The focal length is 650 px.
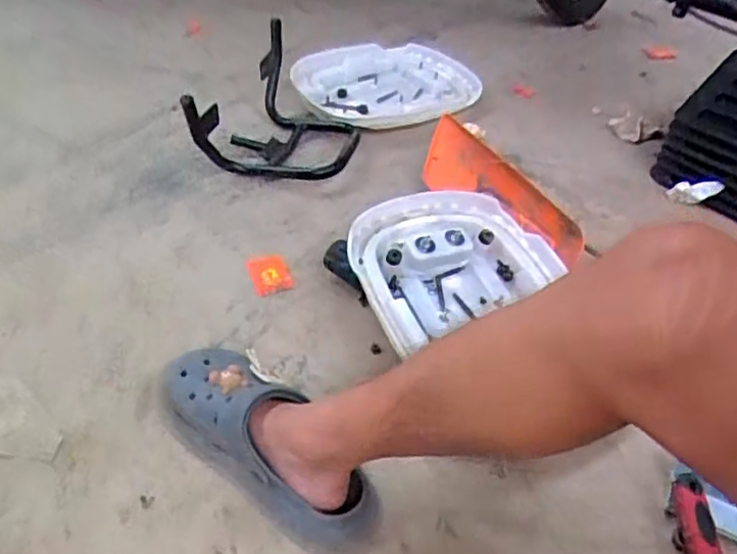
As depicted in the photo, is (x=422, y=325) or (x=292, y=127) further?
(x=292, y=127)

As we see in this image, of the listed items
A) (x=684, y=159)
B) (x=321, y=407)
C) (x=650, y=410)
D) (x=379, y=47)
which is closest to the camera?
(x=650, y=410)

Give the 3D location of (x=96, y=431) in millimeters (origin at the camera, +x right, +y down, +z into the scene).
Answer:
(-282, 160, 673)

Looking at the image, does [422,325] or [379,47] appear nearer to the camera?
[422,325]

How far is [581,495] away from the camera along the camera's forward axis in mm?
671

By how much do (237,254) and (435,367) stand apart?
489 mm

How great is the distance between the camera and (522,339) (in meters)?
0.426

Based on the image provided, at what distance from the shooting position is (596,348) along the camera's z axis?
0.377 meters

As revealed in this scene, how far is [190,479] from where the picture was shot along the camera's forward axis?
0.658m

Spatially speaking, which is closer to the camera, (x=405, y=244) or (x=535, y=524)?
(x=535, y=524)

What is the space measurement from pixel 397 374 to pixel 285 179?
583mm

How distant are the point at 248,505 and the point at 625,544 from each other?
0.378m

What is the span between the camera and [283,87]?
46.18 inches

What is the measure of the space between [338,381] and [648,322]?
1.578ft

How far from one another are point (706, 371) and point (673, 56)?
5.024 feet

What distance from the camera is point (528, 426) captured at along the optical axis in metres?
0.436

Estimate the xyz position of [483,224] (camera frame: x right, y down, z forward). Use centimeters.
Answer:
(15.7, -7.2, 88.9)

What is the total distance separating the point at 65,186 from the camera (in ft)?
3.040

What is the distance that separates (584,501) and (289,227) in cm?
55.0

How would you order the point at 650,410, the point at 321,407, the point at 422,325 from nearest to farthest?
1. the point at 650,410
2. the point at 321,407
3. the point at 422,325

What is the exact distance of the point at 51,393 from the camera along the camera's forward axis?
0.705m

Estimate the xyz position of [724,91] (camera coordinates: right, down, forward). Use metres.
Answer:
(0.552, -0.287, 1.007)

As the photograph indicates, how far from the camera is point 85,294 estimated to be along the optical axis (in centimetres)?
83.5
